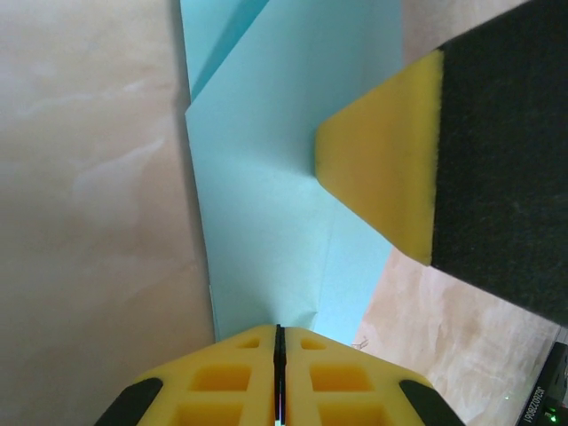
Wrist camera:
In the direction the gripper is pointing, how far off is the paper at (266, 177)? 2.1 centimetres
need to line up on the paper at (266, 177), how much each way 0.4 centimetres to the left, 3.9 centimetres up
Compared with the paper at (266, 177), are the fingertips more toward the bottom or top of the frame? bottom
